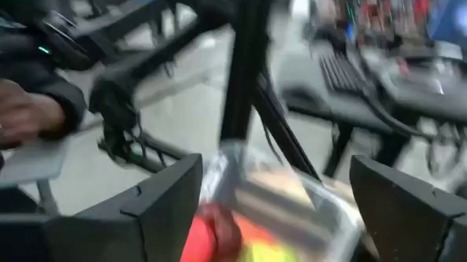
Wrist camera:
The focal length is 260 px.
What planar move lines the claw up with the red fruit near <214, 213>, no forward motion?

2.0 inches left and 5.2 inches down

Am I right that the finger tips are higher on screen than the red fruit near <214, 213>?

yes

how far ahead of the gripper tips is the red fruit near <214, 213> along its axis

4.9 inches

